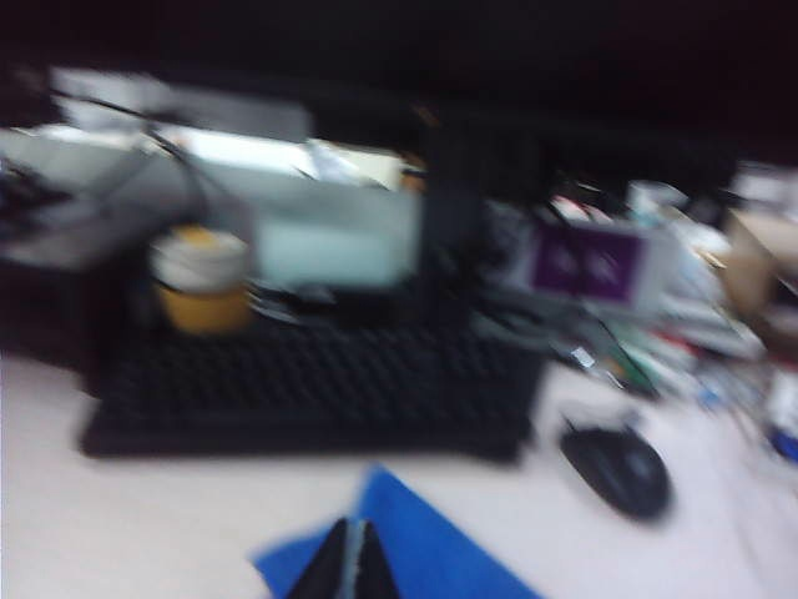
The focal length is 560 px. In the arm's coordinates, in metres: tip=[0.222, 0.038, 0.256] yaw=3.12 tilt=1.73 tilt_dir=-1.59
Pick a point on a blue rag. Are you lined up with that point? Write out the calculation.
Blue rag: pixel (410, 538)
Spot straight below the gripper: below the image
Gap right in the image ~ 0.022 m
Gap up in the image ~ 0.221 m
Image right, in the arm's axes = (cos(yaw), sin(yaw)) = (cos(3.12), sin(3.12)) = (-1.000, 0.022)
Image up, in the arm's axes = (-sin(yaw), cos(yaw)) = (-0.022, -1.000)
Move = gap right * image right + gap up * image up = 0.022 * (-1.000, 0.022) + 0.221 * (-0.022, -1.000) = (-0.027, -0.221) m
Target = tip + move = (0.222, 0.038) + (-0.027, -0.221) = (0.195, -0.183) m
Length of the move = sqrt((-0.027)**2 + (-0.221)**2) = 0.223 m
Lined up (within 0.02 m)? 0.223 >= 0.02, so no
